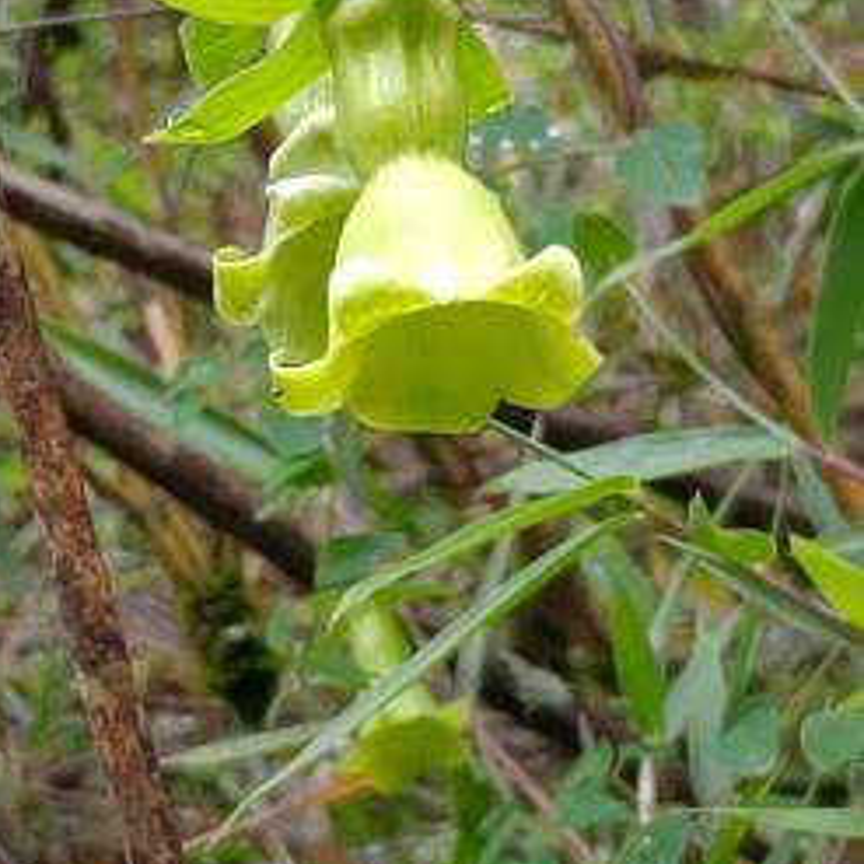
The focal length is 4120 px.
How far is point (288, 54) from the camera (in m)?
0.38
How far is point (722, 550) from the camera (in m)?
0.46
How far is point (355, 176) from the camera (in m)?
0.38
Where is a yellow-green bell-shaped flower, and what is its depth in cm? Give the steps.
Position in the image: (438, 309)
Opposite edges: (274, 355), (582, 285)
Apparent span = √((582 - 274)² + (355 - 285)²) = 316 px
Physical span ≈ 2.8 cm
Distance = focal length · physical span / apparent span = 4120 · 2.8 / 316 = 36.5 cm
